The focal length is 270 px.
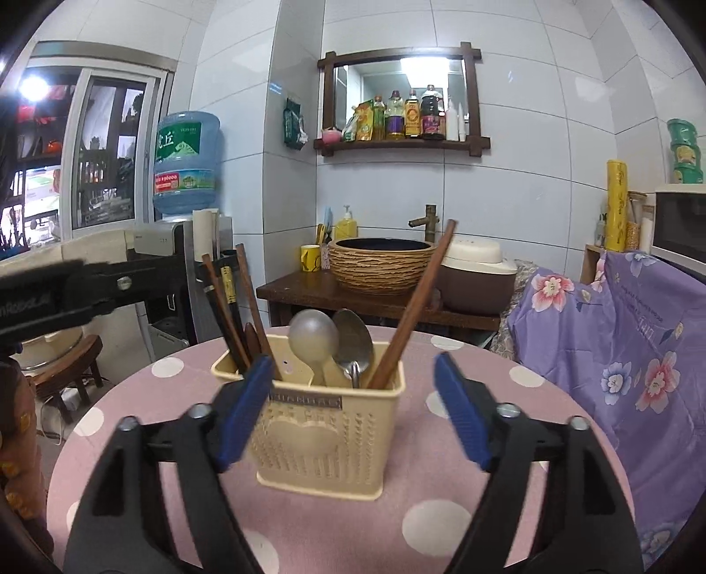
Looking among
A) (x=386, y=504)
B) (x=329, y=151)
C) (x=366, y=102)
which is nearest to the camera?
(x=386, y=504)

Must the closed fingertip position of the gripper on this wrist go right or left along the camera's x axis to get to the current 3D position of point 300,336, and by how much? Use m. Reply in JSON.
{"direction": "left", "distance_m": 0.041}

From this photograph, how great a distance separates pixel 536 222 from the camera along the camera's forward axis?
3.075ft

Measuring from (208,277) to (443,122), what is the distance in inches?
40.87

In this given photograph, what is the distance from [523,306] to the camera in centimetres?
64.2

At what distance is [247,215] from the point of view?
927 mm

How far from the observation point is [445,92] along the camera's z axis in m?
0.92

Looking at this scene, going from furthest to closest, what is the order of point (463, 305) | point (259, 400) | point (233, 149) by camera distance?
1. point (233, 149)
2. point (463, 305)
3. point (259, 400)

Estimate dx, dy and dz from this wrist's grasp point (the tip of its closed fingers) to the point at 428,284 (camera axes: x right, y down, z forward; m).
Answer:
(0.054, -0.037, 0.065)

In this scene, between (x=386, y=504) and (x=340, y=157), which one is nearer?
(x=386, y=504)

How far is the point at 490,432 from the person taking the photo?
6.9cm

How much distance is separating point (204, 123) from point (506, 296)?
111.9 centimetres

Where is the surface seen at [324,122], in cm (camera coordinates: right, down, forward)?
(-13.4, -76.3, 111.1)

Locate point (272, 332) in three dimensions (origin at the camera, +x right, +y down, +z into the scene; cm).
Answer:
(-17.9, 10.5, 57.8)

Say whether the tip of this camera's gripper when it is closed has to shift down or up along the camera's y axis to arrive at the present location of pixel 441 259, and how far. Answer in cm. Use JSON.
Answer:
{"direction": "up", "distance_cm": 5.6}

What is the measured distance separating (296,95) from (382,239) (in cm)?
74.4

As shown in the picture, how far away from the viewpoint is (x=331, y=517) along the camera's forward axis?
18.7 cm

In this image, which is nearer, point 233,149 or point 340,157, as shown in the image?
point 233,149

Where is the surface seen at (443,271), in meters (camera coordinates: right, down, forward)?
(0.238, -0.036, 0.689)

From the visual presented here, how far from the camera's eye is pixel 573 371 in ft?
1.67

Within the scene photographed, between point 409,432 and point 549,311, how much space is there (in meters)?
0.54

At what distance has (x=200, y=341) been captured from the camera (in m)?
0.87

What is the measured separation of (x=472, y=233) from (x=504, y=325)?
52.3 cm

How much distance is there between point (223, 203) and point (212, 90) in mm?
553

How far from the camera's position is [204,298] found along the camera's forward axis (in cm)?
86.9

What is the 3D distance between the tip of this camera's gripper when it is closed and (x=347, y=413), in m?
0.07
